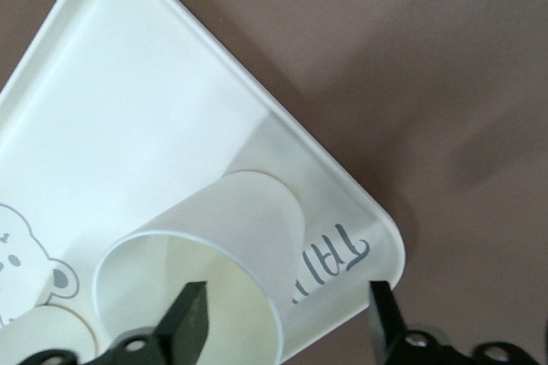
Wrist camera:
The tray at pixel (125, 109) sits 14 centimetres from the gripper's fingertips.
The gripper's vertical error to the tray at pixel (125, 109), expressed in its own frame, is 7 centimetres up.
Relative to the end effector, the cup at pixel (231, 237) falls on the left.
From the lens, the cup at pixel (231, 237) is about 15 centimetres away.
